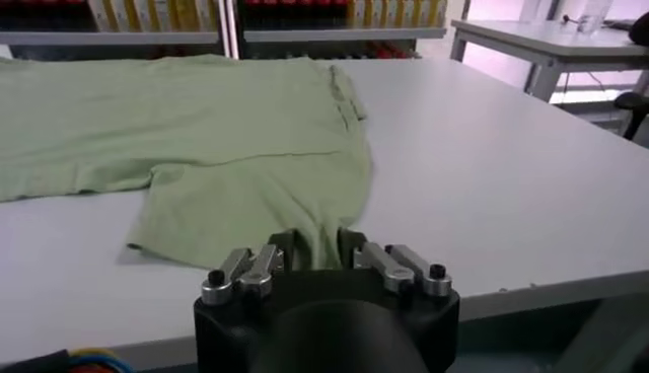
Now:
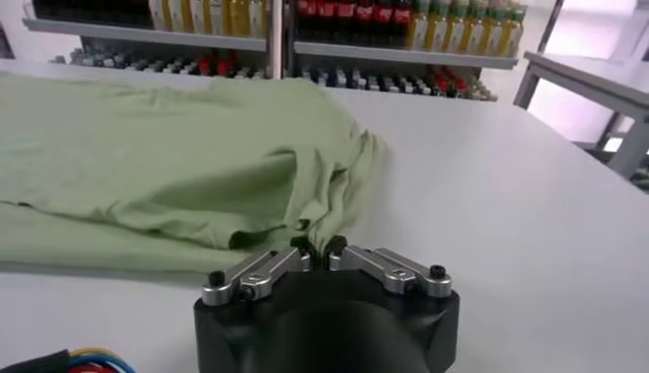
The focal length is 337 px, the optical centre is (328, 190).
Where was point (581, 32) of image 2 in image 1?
out of view
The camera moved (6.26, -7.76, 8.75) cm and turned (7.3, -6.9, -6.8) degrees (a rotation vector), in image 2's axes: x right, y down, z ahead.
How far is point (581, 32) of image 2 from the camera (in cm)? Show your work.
In image 1: out of view, so can't triangulate
Depth by eye ≈ 185.9 cm
